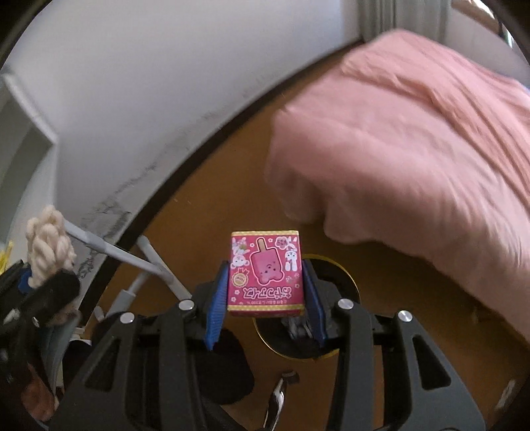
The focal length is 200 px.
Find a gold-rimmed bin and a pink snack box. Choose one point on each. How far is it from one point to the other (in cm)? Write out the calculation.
Gold-rimmed bin: pixel (344, 275), depth ≈ 41.8 cm
Pink snack box: pixel (265, 273), depth ≈ 10.4 cm
Gap in the image plane ≈ 20.1 cm
Depth gap = 41.8 − 10.4 = 31.4 cm
Total distance = √(gap in the image plane² + depth gap²) = √(20.1² + 31.4²) = 37.3 cm
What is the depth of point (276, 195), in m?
0.518
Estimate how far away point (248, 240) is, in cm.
12.0
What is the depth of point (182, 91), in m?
0.703
